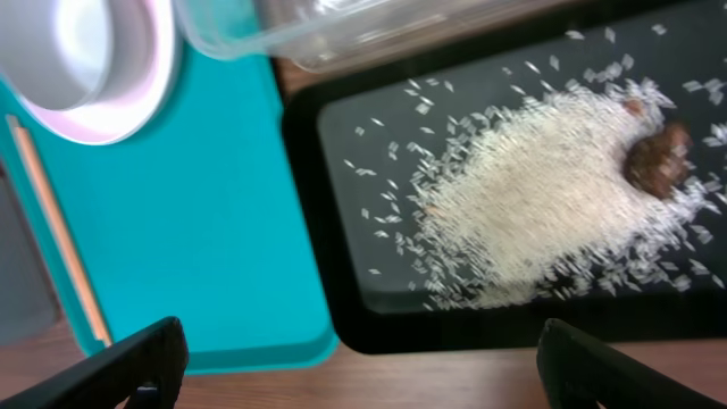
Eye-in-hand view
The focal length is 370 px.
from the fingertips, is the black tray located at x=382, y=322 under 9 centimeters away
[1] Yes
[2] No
[2]

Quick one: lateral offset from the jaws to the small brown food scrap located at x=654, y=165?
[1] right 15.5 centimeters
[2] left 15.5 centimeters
[1]

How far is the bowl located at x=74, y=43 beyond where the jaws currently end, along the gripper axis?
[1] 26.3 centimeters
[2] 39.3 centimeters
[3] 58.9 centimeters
[1]

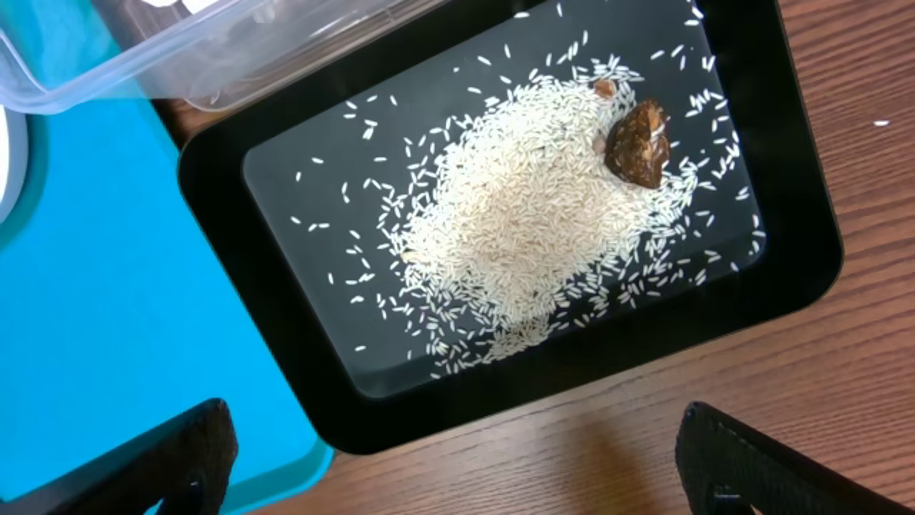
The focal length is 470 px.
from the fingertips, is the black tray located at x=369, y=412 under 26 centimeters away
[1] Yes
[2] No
[1]

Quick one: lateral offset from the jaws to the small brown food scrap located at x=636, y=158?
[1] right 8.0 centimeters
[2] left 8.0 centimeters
[1]

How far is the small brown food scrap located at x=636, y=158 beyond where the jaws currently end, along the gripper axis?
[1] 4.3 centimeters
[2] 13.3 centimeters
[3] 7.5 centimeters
[2]

